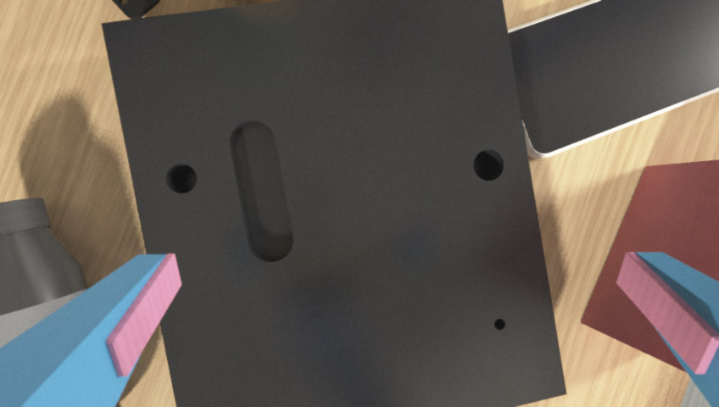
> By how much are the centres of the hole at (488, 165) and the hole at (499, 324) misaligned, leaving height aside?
7.5 centimeters
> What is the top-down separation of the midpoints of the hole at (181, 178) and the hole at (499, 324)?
15.9 centimeters
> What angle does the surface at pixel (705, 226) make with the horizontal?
90 deg
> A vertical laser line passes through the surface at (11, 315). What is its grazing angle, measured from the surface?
75 deg
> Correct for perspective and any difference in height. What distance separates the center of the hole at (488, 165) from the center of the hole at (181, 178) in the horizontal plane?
13.8 centimeters
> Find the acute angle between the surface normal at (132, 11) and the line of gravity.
0 deg
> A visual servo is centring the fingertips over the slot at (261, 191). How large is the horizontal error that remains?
4.7 centimeters
